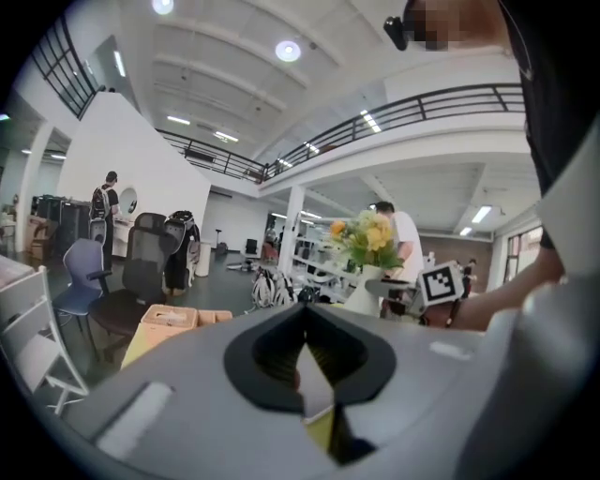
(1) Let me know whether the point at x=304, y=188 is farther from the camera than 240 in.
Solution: No
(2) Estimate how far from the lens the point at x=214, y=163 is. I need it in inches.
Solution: 137.8 in
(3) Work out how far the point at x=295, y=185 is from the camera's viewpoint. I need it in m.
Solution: 3.040 m
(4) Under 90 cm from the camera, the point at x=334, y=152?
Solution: No
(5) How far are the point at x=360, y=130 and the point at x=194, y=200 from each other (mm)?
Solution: 3436 mm
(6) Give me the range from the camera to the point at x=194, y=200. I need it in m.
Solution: 2.310 m
